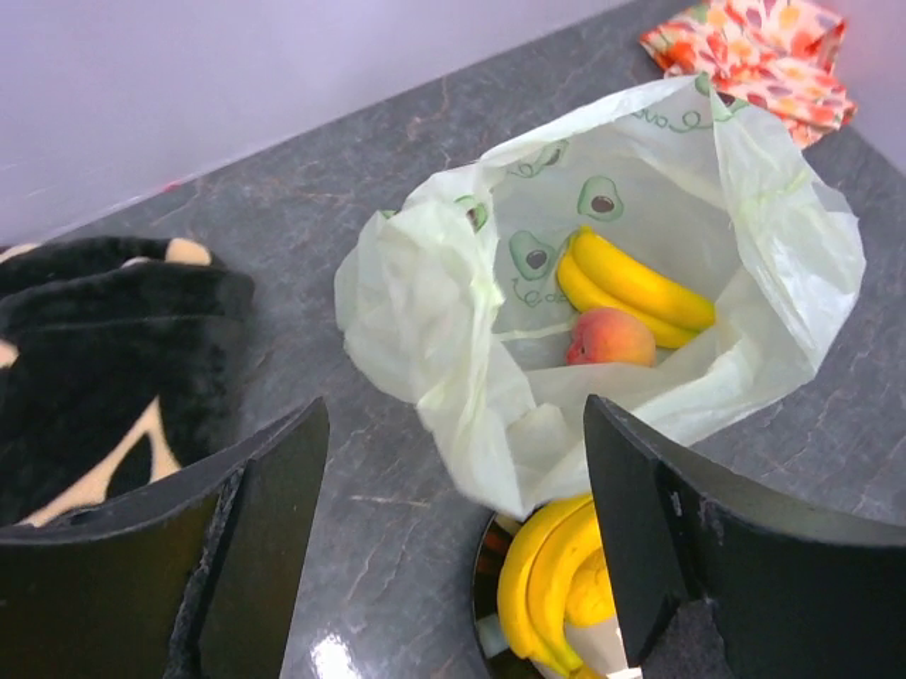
Q1. Suppose a half-photo thumbnail must include the yellow fruit at (609, 268). Which half, right or left, should it show? Format: JSON
A1. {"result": "right"}

Q2. From the camera's view, is it false that the yellow fruit at (609, 268) is to the right of the gripper? Format: JSON
A2. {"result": "no"}

Q3. If the gripper swept sideways toward the peach, which of its sides, right or left, would the gripper reach last, as seen from the camera? Format: JSON
A3. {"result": "right"}

Q4. Which way should the peach be pushed to move it toward the nearest side edge of the photo, right or left? Format: JSON
A4. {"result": "right"}

